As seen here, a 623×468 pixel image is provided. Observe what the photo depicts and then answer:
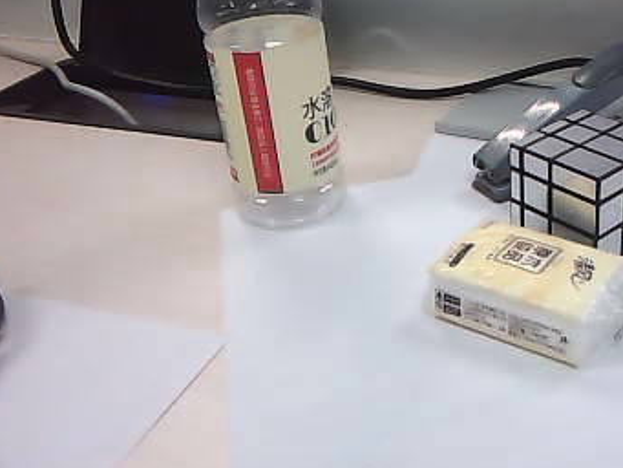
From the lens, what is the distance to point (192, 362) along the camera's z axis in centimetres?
39.2

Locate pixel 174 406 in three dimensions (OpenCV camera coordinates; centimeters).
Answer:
(-5.6, 7.2, 36.9)

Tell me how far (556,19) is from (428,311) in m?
0.291

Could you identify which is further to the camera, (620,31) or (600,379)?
(620,31)

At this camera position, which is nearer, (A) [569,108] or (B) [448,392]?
(B) [448,392]

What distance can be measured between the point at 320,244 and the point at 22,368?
0.154m

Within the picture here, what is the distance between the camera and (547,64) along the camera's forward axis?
592mm

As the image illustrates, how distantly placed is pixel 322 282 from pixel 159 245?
106mm

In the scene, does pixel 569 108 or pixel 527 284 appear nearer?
pixel 527 284

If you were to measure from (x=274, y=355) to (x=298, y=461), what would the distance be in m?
0.065

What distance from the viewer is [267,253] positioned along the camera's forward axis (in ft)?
1.510

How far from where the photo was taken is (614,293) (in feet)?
1.132

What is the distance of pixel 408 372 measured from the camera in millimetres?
364

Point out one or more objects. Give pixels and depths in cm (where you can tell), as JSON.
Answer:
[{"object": "mirror cube", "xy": [592, 181]}, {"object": "stapler", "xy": [569, 110]}, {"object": "small cream packet", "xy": [534, 291], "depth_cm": 34.9}]

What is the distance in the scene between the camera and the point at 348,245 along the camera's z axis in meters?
0.454

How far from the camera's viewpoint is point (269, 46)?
1.385 ft

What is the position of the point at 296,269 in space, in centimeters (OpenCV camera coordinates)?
(-0.7, 1.8, 44.2)

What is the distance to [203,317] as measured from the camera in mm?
420
